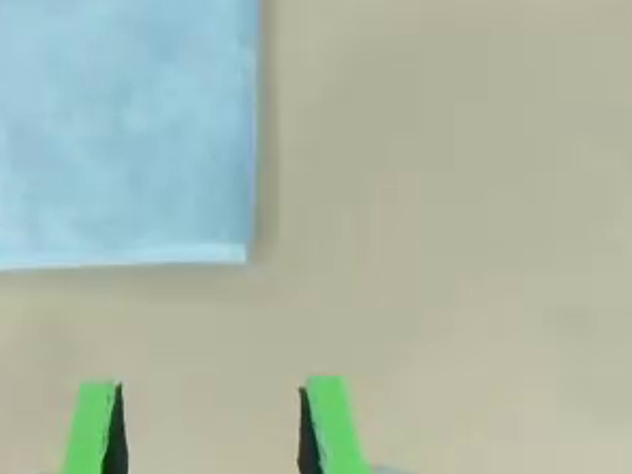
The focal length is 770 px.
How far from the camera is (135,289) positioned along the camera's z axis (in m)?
0.387

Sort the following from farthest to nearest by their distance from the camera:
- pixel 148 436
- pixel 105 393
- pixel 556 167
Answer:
1. pixel 556 167
2. pixel 148 436
3. pixel 105 393

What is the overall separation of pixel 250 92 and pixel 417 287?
13.2 cm

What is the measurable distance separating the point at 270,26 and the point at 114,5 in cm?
8.6

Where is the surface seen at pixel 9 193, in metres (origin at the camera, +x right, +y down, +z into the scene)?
(-0.161, -0.023, 0.386)

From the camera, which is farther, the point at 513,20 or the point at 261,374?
the point at 513,20

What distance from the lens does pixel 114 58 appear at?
39.5 centimetres

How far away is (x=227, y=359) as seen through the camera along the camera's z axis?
1.269 feet

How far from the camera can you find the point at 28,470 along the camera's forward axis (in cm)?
37.3

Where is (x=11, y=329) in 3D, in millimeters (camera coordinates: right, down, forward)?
(-157, 49, 380)

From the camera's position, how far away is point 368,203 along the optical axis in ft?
1.309

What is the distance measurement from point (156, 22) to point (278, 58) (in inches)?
2.70

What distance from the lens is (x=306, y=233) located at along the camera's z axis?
1.297 feet

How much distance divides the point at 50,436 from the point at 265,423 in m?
0.112

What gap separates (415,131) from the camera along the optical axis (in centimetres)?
40.4

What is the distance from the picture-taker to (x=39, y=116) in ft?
1.280

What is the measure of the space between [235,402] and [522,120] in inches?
8.35

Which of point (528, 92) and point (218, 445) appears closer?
point (218, 445)

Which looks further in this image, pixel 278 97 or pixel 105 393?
pixel 278 97

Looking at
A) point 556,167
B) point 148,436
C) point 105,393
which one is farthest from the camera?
point 556,167

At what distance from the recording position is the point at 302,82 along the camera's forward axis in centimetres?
40.3

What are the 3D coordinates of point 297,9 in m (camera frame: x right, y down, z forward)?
(-0.008, -0.122, 0.406)

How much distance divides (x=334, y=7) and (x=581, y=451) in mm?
274
